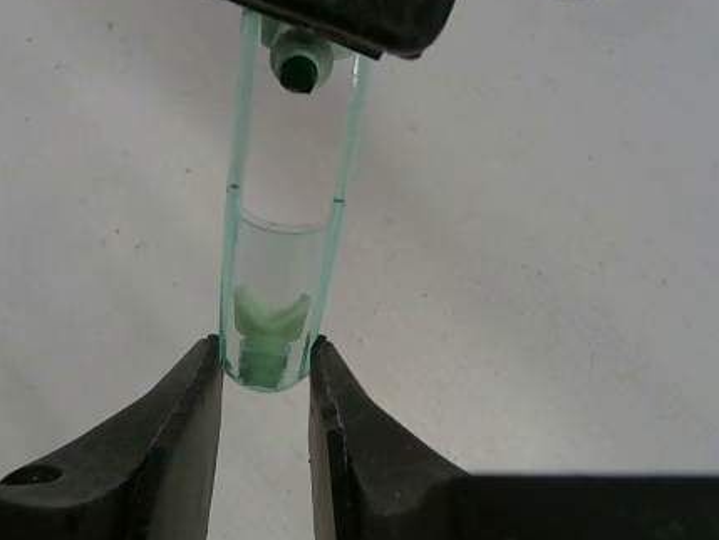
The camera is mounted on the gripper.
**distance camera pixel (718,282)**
341 millimeters

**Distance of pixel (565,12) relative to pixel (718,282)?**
165 millimeters

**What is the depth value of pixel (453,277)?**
325 millimeters

